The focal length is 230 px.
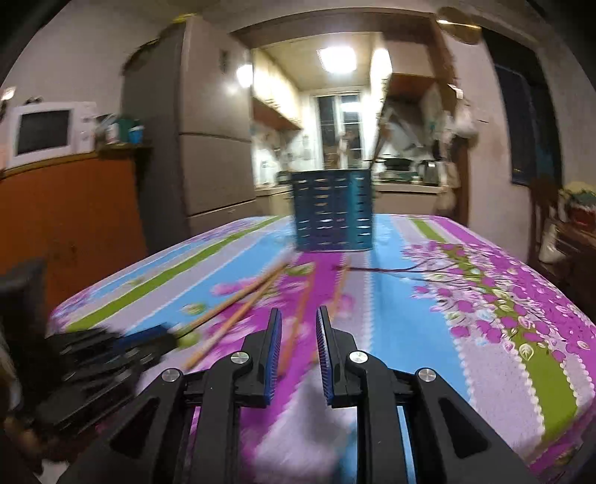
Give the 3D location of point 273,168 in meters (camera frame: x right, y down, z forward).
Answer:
(-0.327, -1.214, 3.106)

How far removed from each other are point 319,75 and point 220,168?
255.6 cm

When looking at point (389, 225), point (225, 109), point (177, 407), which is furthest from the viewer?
point (225, 109)

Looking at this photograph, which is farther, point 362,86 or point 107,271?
point 362,86

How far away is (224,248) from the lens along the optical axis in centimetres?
47.4

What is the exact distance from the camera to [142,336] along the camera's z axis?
157 mm

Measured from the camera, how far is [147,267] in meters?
0.392

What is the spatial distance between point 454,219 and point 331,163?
2533 millimetres

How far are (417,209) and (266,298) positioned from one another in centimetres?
153.9

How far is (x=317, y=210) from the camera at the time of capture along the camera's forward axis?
382mm

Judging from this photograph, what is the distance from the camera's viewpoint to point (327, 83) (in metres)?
2.702

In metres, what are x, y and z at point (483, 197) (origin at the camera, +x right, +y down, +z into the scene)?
(1.160, -0.350, 1.044)

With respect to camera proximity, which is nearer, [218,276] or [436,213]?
[218,276]

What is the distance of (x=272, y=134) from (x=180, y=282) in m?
3.251

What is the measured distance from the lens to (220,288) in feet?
0.951

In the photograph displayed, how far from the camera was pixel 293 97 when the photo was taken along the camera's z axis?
104.86 inches

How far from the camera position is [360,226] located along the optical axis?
1.249ft

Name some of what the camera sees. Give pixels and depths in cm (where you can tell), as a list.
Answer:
- holder [332, 210]: 37.8 cm
- fridge [209, 142]: 89.6 cm
- microwave [45, 130]
